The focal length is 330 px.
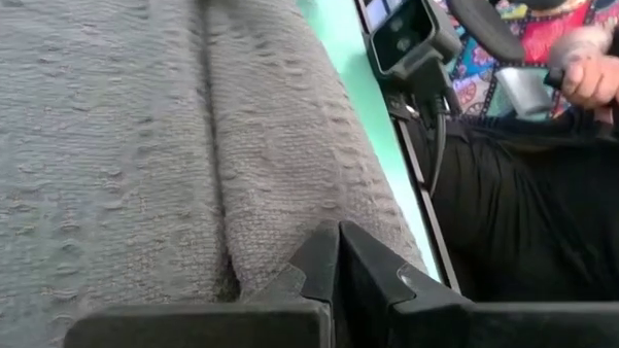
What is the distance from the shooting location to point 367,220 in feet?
0.34

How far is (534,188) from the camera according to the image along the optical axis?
0.47 m

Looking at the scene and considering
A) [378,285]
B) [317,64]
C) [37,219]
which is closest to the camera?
[378,285]

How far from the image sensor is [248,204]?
106 millimetres

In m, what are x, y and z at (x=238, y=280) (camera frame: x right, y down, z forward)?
(-0.023, 0.034, 0.105)

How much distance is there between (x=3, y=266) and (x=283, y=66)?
0.11 metres

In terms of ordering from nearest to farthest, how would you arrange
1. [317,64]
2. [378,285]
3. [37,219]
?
[378,285]
[37,219]
[317,64]

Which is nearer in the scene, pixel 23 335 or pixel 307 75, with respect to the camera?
pixel 23 335

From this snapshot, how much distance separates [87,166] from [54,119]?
21 mm

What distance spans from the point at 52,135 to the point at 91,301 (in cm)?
5.7

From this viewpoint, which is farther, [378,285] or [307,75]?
[307,75]

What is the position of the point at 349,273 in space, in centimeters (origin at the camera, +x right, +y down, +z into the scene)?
(1.1, 2.6, 8.7)

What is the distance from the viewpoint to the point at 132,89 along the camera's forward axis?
0.413 feet

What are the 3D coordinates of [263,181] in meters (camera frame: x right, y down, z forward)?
(-0.015, 0.003, 0.110)

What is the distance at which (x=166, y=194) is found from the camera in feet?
0.36

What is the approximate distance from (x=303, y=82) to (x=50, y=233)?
0.317 ft

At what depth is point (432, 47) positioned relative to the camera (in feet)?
0.68

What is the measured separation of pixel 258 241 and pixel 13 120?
0.291 ft

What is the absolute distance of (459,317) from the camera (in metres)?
0.04

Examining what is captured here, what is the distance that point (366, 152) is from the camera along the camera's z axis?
116 mm

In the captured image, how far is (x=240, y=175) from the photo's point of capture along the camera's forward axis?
112 millimetres

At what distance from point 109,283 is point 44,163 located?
0.04 meters
